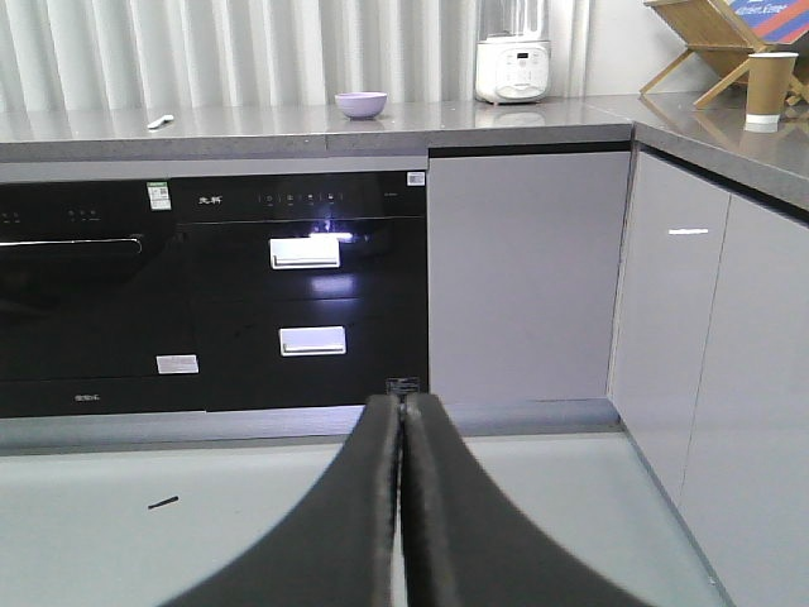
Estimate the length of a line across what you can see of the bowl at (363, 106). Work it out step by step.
Physical span ~ 12.0 cm
Edge pixels: (338, 106), (384, 106)
Span in pixels = 384 - 338 = 46 px
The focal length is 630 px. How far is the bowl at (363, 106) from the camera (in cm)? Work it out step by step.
Depth = focal length * physical span / span in pixels = 630 * 12.0 / 46 = 164.3 cm
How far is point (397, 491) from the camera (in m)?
0.091
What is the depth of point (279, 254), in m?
1.472
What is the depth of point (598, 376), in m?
1.640
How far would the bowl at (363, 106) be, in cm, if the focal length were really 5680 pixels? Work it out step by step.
Depth = focal length * physical span / span in pixels = 5680 * 12.0 / 46 = 1481.7 cm
